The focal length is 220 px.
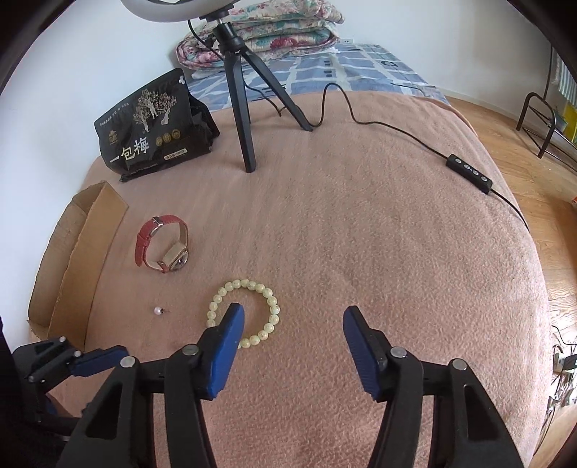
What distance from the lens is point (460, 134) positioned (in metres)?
0.250

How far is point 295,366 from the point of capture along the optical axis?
0.480 ft

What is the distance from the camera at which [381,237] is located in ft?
0.608

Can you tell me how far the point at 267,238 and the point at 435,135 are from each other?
29.7 cm

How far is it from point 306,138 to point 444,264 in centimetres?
24.0

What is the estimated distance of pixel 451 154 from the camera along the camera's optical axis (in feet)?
0.705

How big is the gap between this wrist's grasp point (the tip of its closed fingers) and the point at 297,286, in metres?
0.050

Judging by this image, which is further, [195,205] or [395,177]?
[195,205]

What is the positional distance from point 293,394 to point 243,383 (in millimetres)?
38

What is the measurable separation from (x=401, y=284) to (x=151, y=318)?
23.5 cm

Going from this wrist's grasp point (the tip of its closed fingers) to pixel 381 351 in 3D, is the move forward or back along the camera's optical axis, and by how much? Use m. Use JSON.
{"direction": "back", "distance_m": 0.056}

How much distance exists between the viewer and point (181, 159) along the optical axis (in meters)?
0.315

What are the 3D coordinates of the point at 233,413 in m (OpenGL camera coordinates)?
(-0.044, -0.127, -0.134)

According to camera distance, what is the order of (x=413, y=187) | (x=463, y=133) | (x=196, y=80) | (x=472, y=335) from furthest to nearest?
(x=196, y=80) → (x=463, y=133) → (x=413, y=187) → (x=472, y=335)

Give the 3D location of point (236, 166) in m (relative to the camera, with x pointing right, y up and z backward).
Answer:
(-0.073, 0.113, -0.280)

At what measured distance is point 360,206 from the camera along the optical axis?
0.678 ft

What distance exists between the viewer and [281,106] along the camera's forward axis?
35.6cm

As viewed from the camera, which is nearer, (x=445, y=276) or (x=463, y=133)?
(x=445, y=276)

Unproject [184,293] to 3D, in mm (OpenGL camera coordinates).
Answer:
(-102, -43, -194)

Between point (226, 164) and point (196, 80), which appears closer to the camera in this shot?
point (226, 164)

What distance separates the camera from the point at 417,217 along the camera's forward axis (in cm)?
18.8

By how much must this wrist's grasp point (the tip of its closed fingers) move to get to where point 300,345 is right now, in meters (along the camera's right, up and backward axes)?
(0.006, -0.034, -0.025)

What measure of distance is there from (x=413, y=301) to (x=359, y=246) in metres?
0.067

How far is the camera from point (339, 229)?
198 mm

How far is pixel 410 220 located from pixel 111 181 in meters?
0.574

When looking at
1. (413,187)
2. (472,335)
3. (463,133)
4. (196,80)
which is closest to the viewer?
(472,335)

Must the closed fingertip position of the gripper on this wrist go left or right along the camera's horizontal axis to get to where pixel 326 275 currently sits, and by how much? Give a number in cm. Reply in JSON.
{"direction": "right", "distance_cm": 2.8}
